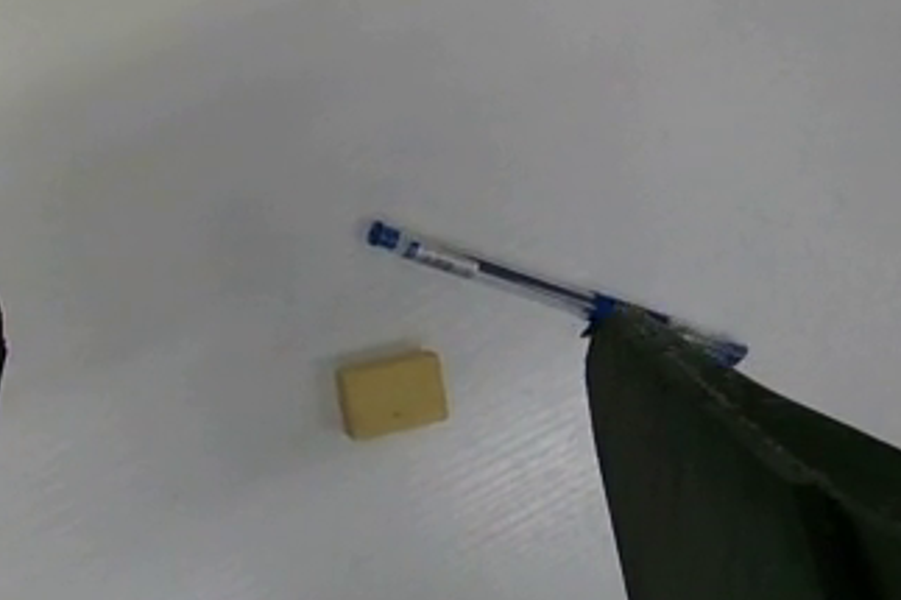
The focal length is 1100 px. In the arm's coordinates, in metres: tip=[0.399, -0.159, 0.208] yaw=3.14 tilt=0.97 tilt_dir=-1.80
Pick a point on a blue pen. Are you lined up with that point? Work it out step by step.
Blue pen: pixel (428, 252)
Where the gripper would land, going straight down: (121, 287)
Error right in the image ~ 0.099 m
Error up in the image ~ 0.011 m
Image right, in the arm's axes = (cos(yaw), sin(yaw)) = (cos(3.14), sin(3.14)) = (-1.000, 0.002)
Image up, in the arm's axes = (-sin(yaw), cos(yaw)) = (-0.002, -1.000)
Move = error right * image right + error up * image up = 0.099 * (-1.000, 0.002) + 0.011 * (-0.002, -1.000) = (-0.099, -0.011) m
Goal = tip + move = (0.399, -0.159) + (-0.099, -0.011) = (0.300, -0.170) m
Length of the move = sqrt((-0.099)**2 + (-0.011)**2) = 0.100 m
Lined up (within 0.02 m)? 0.100 >= 0.02, so no
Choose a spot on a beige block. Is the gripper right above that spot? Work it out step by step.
Beige block: pixel (391, 397)
Where the gripper would land, going straight down: (121, 287)
Error right in the image ~ 0.084 m
Error up in the image ~ -0.035 m
Image right, in the arm's axes = (cos(yaw), sin(yaw)) = (cos(3.14), sin(3.14)) = (-1.000, 0.002)
Image up, in the arm's axes = (-sin(yaw), cos(yaw)) = (-0.002, -1.000)
Move = error right * image right + error up * image up = 0.084 * (-1.000, 0.002) + (-0.035) * (-0.002, -1.000) = (-0.084, 0.035) m
Goal = tip + move = (0.399, -0.159) + (-0.084, 0.035) = (0.315, -0.124) m
Length of the move = sqrt((-0.084)**2 + 0.035**2) = 0.091 m
Lined up (within 0.02 m)? 0.091 >= 0.02, so no
